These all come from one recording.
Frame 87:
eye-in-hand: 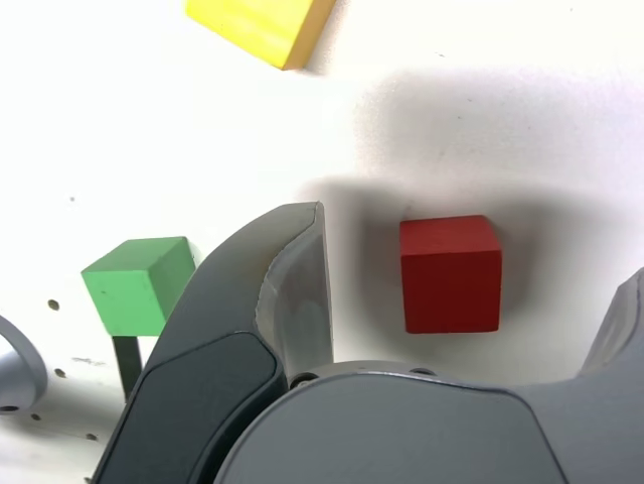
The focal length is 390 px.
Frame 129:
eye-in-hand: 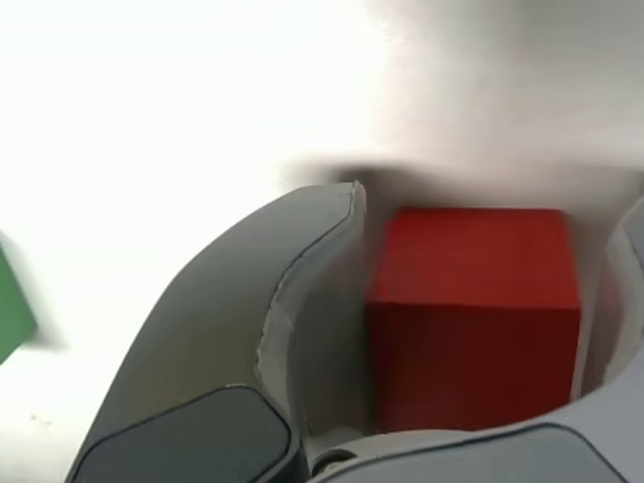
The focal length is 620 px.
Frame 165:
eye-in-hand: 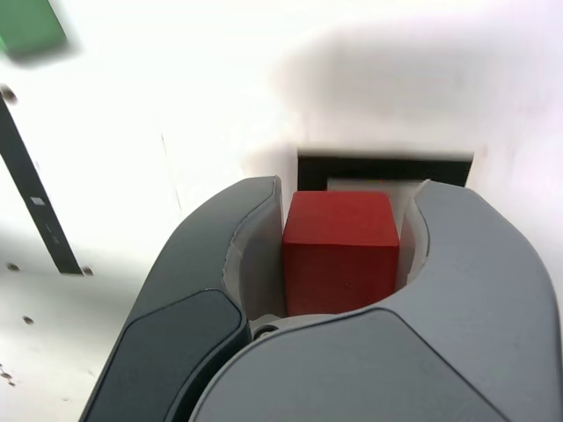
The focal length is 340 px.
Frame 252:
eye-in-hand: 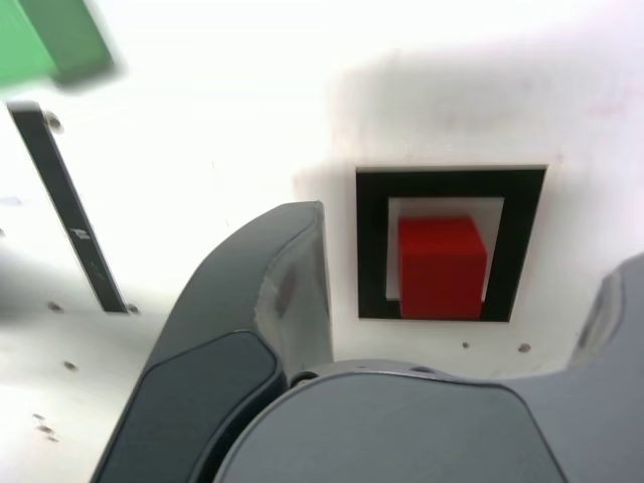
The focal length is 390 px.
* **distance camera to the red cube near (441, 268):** 19.2 centimeters
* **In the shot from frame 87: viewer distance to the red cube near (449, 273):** 16.1 centimeters
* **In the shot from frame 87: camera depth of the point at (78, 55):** 18.8 centimeters
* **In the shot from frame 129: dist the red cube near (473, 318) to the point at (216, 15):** 8.4 centimeters
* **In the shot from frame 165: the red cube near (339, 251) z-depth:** 11.4 centimeters
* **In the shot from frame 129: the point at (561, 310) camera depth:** 10.8 centimeters
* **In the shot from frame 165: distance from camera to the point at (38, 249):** 26.0 centimeters
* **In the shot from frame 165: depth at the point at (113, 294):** 28.0 centimeters
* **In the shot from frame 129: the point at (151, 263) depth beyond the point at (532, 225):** 4.3 centimeters
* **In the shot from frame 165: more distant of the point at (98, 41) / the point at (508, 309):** The point at (98, 41)
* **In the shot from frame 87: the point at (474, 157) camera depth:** 17.6 centimeters
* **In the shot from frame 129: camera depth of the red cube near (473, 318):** 11.3 centimeters
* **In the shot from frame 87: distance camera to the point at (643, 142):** 16.2 centimeters
